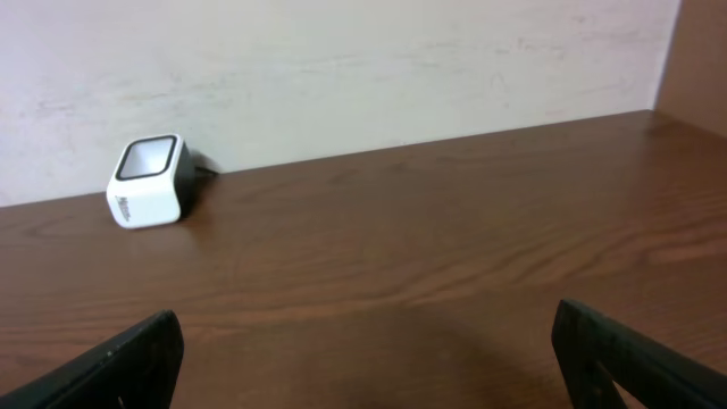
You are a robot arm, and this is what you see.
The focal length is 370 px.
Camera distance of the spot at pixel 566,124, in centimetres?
About 58.9 cm.

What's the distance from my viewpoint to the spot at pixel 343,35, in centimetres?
About 50.4 cm.

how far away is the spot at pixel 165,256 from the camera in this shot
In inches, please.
About 16.5 in.

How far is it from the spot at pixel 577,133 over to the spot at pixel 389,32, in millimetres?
About 322 mm.

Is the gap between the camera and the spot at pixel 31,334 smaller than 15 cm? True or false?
False.

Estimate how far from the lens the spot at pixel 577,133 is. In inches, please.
About 21.9 in.

